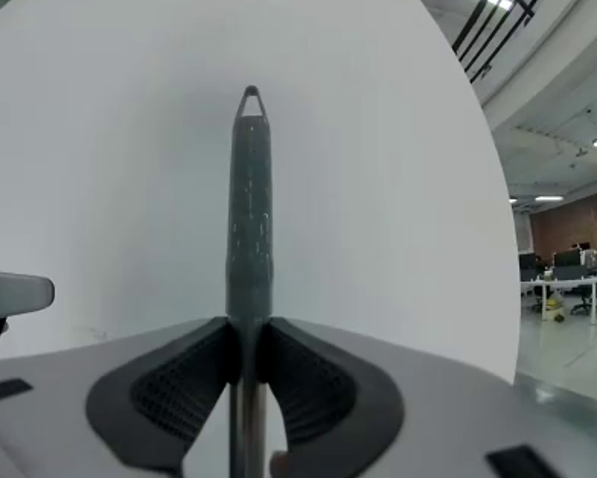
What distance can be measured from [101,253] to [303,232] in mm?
335

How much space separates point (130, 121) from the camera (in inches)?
12.77

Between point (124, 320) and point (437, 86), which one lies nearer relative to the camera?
point (124, 320)

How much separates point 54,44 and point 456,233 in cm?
122.1

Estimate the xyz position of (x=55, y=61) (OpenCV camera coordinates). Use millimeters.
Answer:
(-710, -522, 315)

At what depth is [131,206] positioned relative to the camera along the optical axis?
0.310m

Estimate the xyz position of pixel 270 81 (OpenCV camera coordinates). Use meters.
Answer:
(-0.041, -0.285, 0.356)

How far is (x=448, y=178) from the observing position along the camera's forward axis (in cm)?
36.1

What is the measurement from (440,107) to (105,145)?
2.154 feet

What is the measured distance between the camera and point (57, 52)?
0.318 meters

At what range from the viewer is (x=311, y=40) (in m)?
0.377

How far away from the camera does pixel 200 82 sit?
13.59 inches

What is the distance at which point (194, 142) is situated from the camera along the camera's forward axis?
33.1cm

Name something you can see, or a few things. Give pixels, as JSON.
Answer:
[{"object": "broom handle", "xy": [252, 219]}]

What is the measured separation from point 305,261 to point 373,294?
0.355ft

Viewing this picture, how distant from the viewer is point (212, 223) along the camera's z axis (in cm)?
32.1
